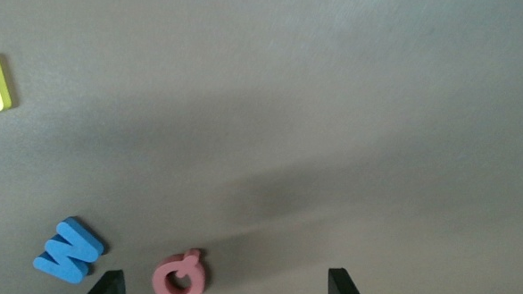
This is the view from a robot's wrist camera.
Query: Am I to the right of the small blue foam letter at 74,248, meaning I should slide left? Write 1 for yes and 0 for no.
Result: 1
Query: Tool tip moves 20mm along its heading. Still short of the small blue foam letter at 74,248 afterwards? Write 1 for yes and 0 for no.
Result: 1
